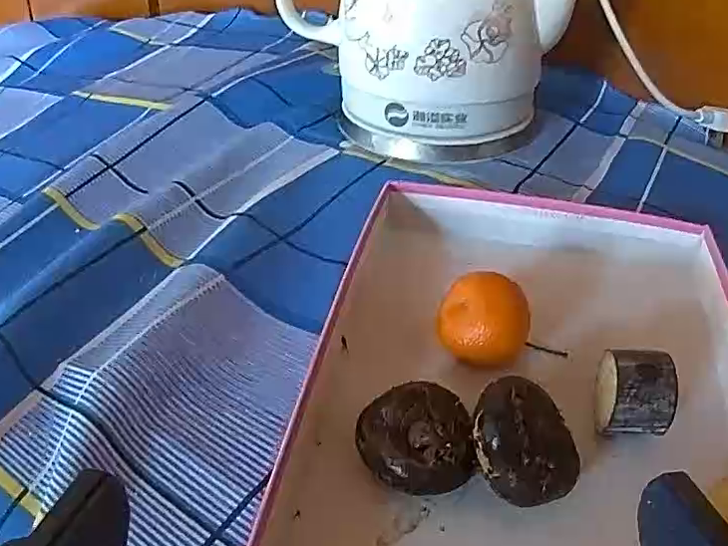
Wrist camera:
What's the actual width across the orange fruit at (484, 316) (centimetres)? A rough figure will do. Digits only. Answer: 4
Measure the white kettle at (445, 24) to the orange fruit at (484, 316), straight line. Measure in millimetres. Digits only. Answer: 212
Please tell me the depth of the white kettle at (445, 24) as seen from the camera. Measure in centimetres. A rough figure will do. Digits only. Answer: 36
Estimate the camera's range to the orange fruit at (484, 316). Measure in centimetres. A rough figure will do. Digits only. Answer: 25
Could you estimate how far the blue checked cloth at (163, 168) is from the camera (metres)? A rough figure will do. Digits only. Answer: 0.41
